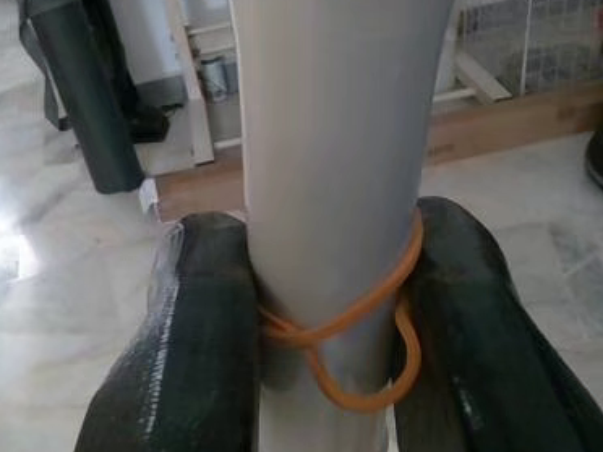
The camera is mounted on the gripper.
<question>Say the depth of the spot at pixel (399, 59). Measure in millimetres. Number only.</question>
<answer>63</answer>
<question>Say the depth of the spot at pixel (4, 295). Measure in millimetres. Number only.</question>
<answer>1262</answer>
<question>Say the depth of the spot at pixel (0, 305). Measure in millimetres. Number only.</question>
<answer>1240</answer>
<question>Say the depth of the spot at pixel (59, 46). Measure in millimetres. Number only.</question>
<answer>1279</answer>
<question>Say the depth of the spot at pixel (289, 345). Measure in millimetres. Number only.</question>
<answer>80</answer>
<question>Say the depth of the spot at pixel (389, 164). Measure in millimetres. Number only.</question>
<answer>68</answer>
